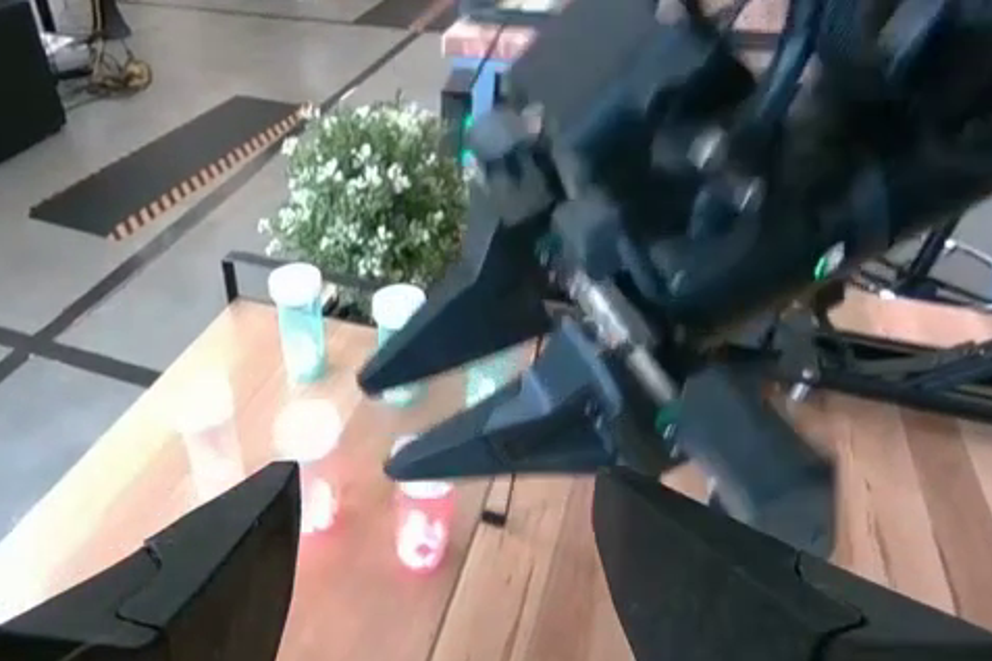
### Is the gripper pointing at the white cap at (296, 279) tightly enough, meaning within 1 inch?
No

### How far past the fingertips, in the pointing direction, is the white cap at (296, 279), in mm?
That'd be 250 millimetres.

